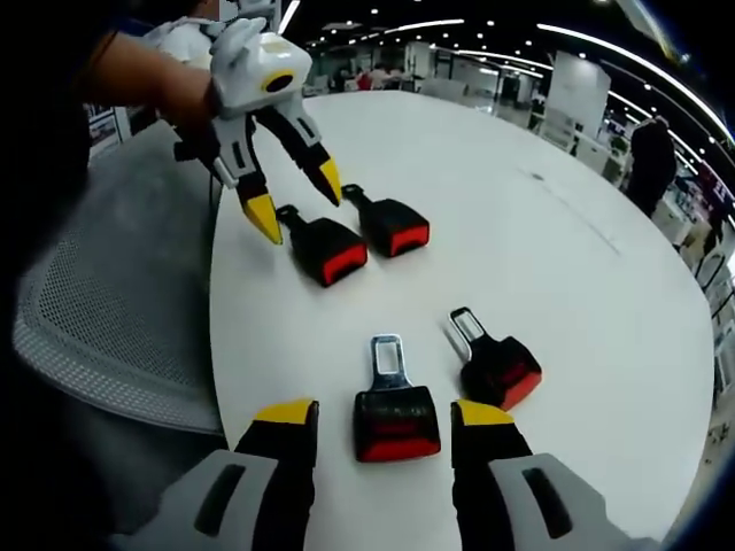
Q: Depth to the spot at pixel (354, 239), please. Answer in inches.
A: I'd estimate 9.0 inches.
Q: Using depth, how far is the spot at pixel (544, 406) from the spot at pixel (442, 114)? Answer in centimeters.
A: My estimate is 103.7 centimeters.
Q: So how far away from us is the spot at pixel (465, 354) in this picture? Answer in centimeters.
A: The depth is 18.7 centimeters.
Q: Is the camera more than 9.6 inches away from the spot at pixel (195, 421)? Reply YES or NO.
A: NO
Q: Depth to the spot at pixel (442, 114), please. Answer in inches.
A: I'd say 31.1 inches.
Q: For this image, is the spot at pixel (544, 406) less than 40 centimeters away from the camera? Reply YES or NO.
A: YES
